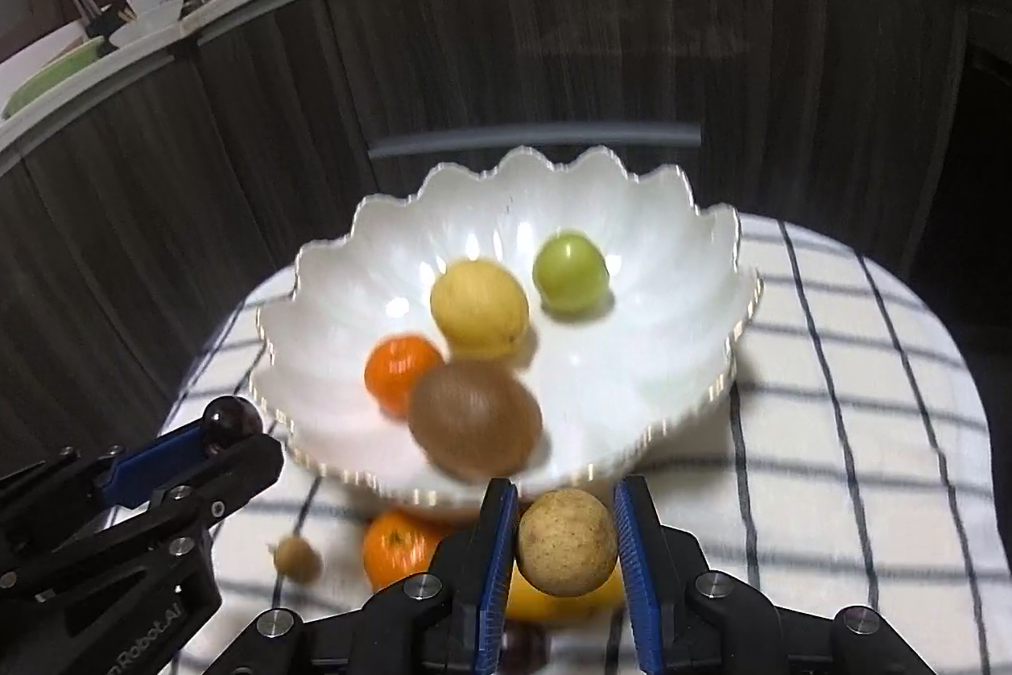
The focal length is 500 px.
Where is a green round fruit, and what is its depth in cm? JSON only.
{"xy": [572, 277], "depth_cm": 29.3}
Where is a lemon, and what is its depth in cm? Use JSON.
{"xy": [478, 299], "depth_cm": 26.7}
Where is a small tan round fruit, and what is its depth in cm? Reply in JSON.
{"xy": [567, 546], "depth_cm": 10.2}
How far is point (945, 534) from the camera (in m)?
0.19
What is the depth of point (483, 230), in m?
0.37
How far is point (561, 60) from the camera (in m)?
0.65
